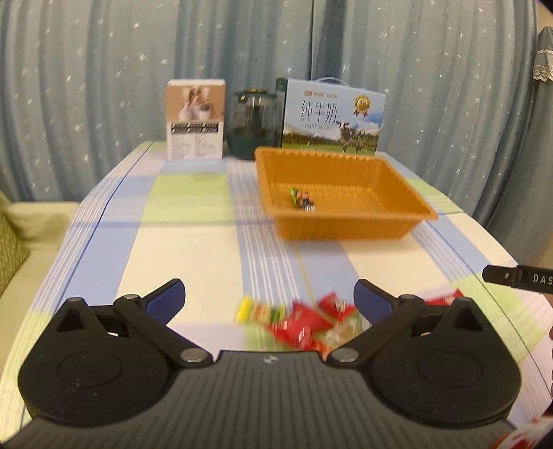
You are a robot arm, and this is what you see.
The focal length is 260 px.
[INFO] sensor-to-point at <265, 29> distance: 63 cm
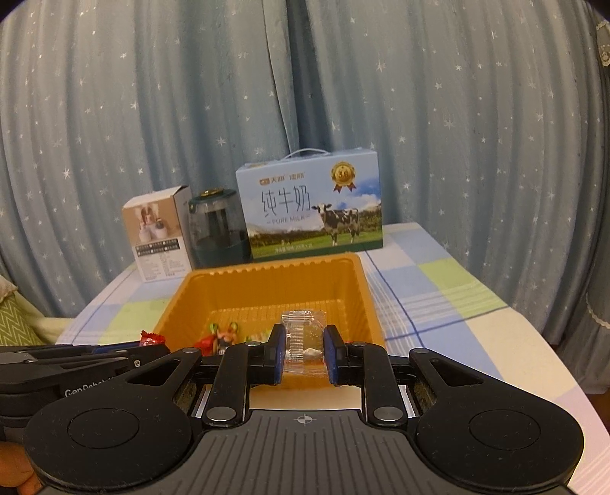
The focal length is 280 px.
[INFO] sensor-to-point at <449, 130> distance: 65 cm
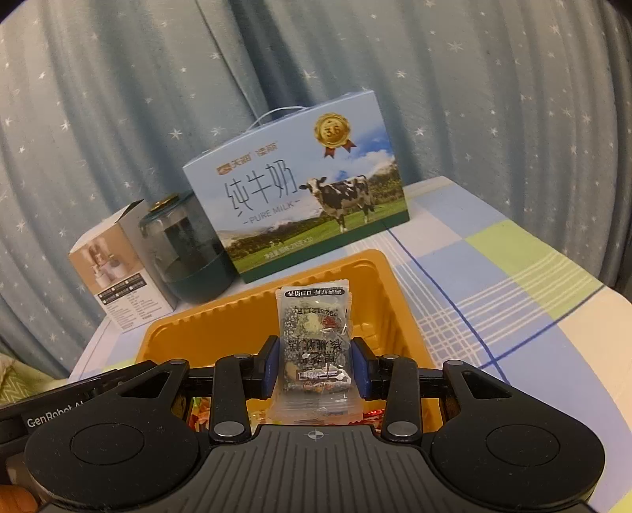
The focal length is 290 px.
[INFO] sensor-to-point at <224, 203> distance: 38 cm
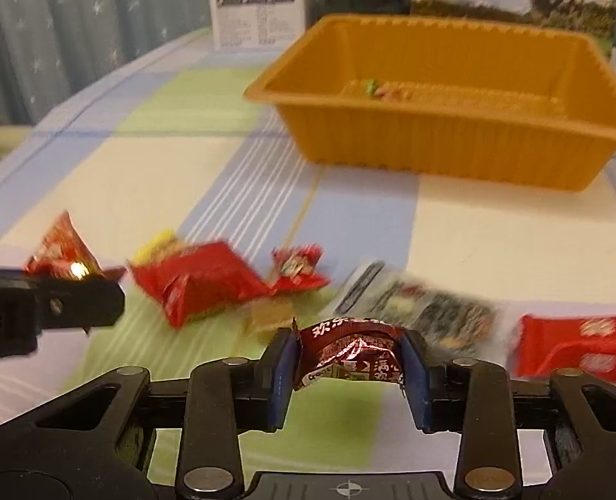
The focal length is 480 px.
[INFO] sensor-to-point at <172, 289> distance: 22 cm
